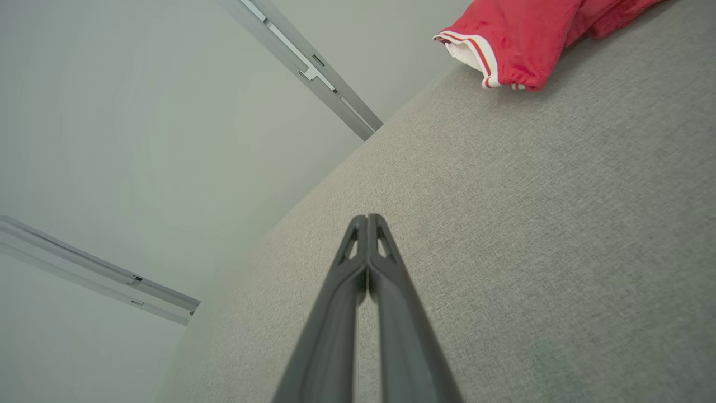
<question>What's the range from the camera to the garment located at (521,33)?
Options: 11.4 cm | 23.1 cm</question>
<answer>23.1 cm</answer>
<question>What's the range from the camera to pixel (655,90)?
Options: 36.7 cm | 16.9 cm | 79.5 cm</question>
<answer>16.9 cm</answer>
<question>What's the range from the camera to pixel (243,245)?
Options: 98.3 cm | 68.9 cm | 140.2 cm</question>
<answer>98.3 cm</answer>
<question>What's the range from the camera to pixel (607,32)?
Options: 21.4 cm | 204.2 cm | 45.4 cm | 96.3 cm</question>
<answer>21.4 cm</answer>
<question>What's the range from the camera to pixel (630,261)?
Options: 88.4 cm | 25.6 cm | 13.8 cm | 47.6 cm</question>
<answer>13.8 cm</answer>
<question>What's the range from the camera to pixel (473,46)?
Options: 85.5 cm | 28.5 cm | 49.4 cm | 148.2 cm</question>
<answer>28.5 cm</answer>
